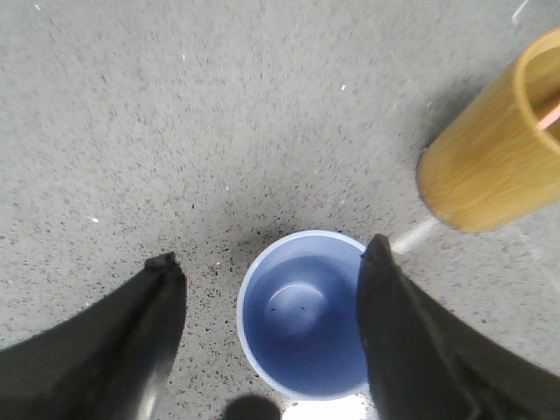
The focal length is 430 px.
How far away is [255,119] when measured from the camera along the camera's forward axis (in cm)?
34.9

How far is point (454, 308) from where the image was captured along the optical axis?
0.31 m

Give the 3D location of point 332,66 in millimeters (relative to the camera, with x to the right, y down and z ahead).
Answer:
(45, -106, 369)

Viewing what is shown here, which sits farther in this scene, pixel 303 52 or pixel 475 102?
pixel 303 52

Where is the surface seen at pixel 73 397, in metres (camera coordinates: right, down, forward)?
(-0.030, 0.030, 0.064)

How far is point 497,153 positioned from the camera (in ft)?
0.78

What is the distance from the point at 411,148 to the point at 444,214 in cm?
6.1

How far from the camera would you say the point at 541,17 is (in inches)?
15.61

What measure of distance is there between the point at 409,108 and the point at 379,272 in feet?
0.92

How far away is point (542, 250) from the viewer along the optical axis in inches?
12.85

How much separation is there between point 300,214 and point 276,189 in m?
0.03

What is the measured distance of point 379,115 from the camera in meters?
0.36

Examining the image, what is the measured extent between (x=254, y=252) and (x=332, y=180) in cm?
8.3

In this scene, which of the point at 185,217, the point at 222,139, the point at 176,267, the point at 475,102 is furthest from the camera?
the point at 222,139

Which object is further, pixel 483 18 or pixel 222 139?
pixel 483 18

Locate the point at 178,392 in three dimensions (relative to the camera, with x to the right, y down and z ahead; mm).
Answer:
(-67, 133, 284)

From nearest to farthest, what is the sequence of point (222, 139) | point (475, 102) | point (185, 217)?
point (475, 102) < point (185, 217) < point (222, 139)

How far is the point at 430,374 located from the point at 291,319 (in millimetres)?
225

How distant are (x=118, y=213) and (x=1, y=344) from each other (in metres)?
0.11

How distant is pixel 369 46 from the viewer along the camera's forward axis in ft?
1.24

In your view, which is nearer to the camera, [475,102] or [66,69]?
[475,102]

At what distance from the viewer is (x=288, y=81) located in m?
0.36

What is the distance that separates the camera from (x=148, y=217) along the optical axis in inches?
12.60
